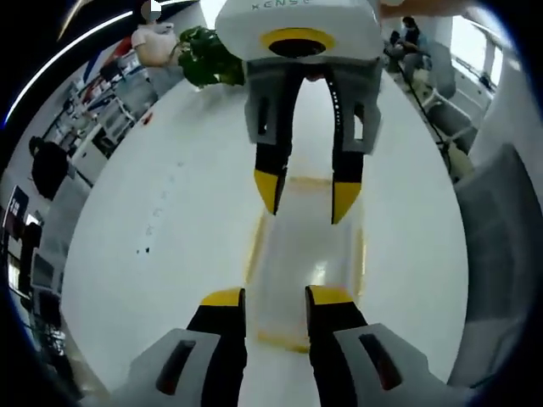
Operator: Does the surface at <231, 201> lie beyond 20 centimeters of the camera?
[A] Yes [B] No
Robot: [A] Yes
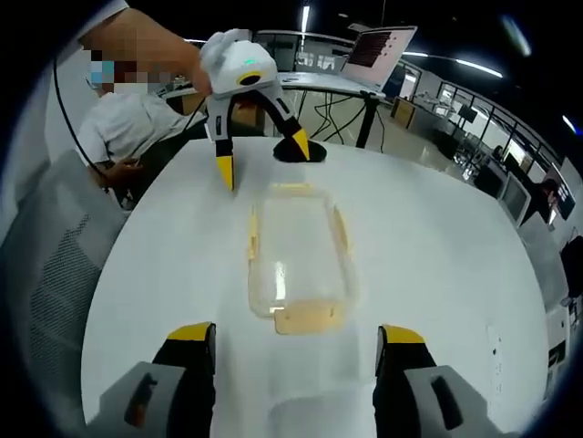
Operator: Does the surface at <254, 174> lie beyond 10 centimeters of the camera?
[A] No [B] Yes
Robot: [B] Yes
